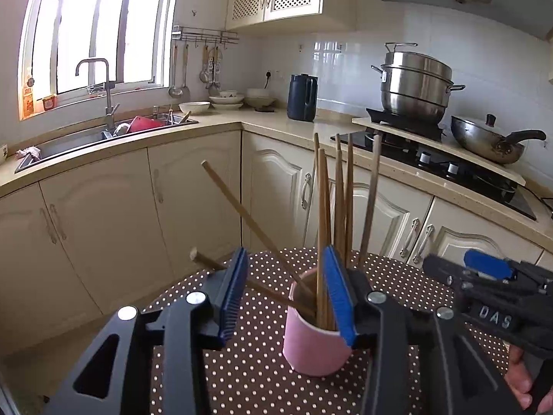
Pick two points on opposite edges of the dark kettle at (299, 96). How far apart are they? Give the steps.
True span ≈ 13.7 cm
Endpoints: (288, 95), (316, 98)
Apparent span = sqrt((316 - 288)^2 + (98 - 95)^2) = 28 px
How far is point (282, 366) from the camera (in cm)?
22.2
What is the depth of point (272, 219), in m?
1.08
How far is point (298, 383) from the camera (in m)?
0.20
